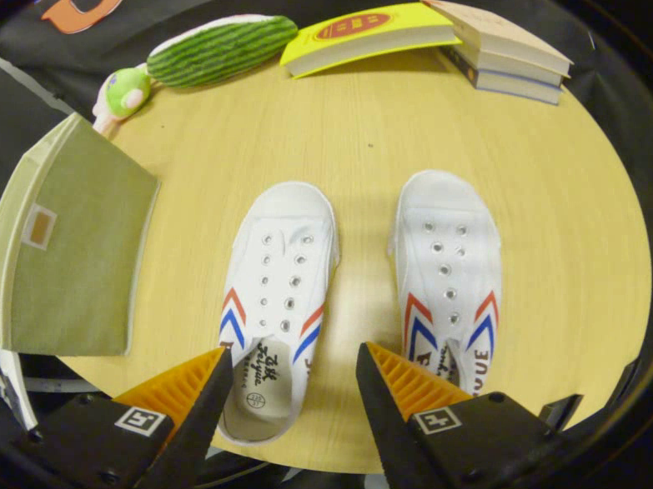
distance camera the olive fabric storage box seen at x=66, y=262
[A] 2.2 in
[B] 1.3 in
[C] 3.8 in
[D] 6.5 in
D
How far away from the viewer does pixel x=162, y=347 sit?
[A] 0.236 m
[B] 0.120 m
A
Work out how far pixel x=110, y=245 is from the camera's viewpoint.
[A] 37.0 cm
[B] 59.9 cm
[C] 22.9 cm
C
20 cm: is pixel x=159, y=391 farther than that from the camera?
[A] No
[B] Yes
A
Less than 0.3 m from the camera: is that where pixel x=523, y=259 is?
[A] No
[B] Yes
B
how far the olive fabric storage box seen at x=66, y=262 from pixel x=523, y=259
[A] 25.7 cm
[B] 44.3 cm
B
